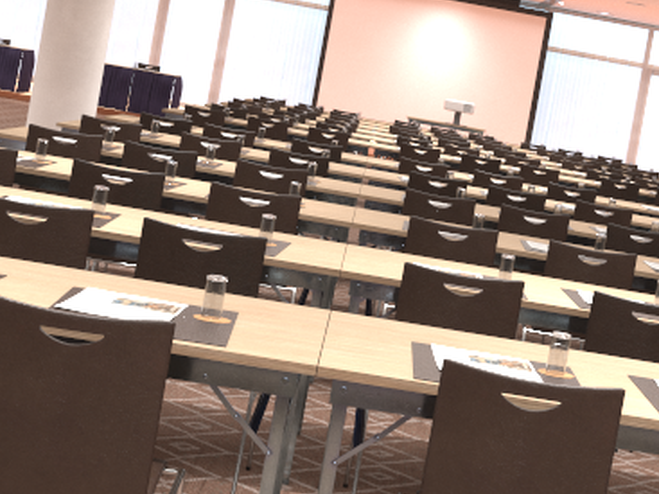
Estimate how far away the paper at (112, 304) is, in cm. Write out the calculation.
Edge pixels: (64, 296), (177, 315)
Physical span ~ 30.6 cm
Apparent span = sqrt((177 - 64)**2 + (315 - 296)**2) = 115 px
Focal length ~ 1590 px
Depth = focal length * physical span / apparent span = 1590 * 30.6 / 115 = 423.1 cm
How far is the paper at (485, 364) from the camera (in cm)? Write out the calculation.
Edge pixels: (432, 357), (541, 375)
Physical span ~ 30.1 cm
Apparent span = sqrt((541 - 432)**2 + (375 - 357)**2) = 110 px
Depth = focal length * physical span / apparent span = 1590 * 30.1 / 110 = 435.1 cm
